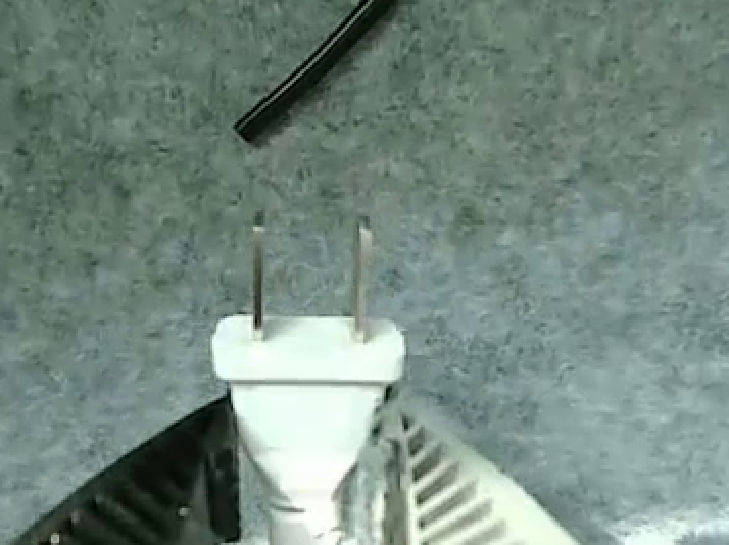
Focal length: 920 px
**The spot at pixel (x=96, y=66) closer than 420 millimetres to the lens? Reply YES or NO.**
YES

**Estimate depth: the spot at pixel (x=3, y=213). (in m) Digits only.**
0.175

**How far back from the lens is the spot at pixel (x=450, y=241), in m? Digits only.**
0.174

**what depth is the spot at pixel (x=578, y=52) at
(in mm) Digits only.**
171

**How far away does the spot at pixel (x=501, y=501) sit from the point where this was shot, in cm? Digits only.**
10.3

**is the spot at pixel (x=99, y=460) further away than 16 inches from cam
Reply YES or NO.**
NO

